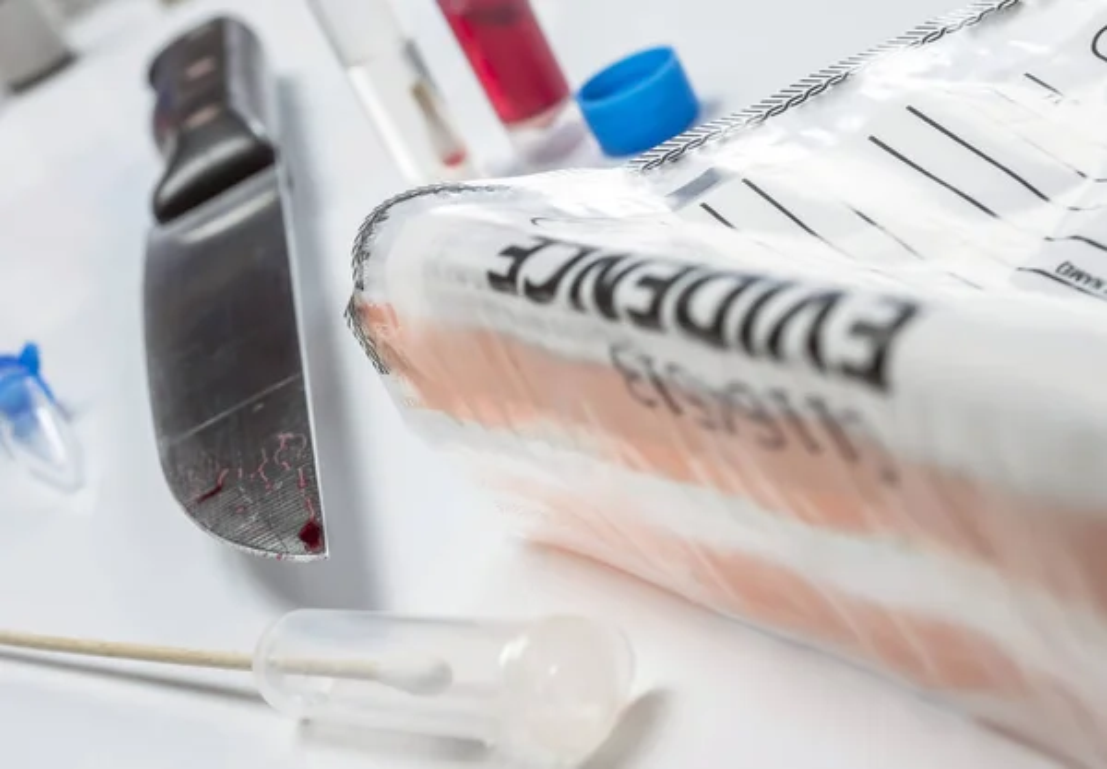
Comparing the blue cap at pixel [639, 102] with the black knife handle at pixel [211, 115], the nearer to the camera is the blue cap.
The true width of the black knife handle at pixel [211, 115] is 25 mm.
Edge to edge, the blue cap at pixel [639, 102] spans 17 mm.
